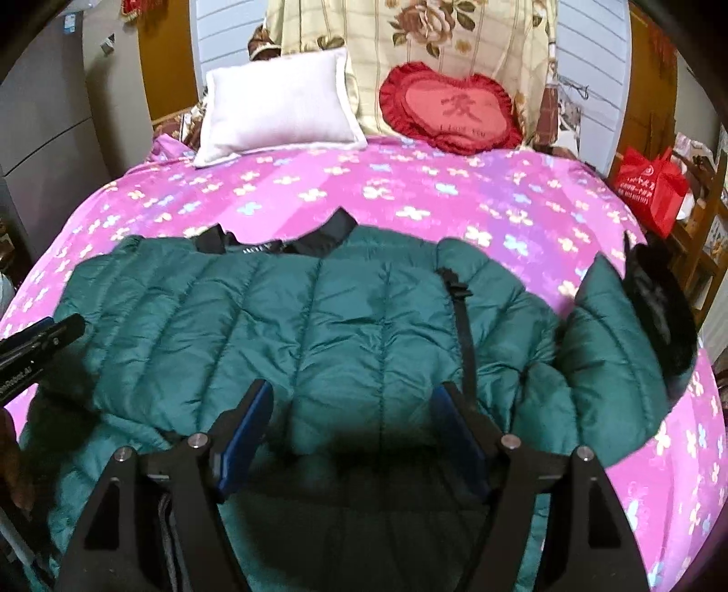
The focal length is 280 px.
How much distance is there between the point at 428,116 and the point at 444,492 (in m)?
0.86

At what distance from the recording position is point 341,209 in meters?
0.27

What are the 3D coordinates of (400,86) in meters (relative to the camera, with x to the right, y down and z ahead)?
(0.149, -0.687, 0.640)

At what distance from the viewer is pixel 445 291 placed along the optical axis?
0.592ft

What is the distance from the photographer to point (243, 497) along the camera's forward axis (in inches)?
4.51

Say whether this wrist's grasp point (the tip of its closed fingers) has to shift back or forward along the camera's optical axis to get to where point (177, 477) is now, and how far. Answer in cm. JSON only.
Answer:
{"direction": "back", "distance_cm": 7.7}

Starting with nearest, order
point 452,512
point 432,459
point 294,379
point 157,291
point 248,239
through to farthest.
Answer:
1. point 452,512
2. point 432,459
3. point 294,379
4. point 157,291
5. point 248,239

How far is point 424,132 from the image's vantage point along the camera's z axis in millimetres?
667

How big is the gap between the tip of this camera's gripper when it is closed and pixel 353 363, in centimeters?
2.8

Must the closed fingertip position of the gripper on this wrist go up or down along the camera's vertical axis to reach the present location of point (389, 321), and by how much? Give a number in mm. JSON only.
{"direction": "up", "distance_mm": 30}

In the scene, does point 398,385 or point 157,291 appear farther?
point 157,291

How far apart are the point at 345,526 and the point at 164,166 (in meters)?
0.88

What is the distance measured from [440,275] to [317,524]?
0.18 m

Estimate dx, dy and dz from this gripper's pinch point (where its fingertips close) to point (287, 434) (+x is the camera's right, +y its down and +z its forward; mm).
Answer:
(-35, 29, 6)

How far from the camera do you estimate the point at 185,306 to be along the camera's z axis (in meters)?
0.17

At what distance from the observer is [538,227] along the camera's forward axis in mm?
340

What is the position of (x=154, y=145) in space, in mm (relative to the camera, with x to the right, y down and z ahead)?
(-614, -514, 588)

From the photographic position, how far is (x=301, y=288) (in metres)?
0.18

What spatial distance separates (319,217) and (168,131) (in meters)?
0.79

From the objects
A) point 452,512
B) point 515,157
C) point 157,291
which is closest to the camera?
point 452,512

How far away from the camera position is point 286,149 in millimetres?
560

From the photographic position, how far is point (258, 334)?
0.17m

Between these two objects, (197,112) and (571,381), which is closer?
(571,381)

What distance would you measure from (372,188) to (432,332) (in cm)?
30.7

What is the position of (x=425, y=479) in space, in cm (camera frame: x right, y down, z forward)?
(3.9, 8.9, 12.4)

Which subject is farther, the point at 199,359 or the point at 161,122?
the point at 161,122

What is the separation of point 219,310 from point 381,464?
0.14 m
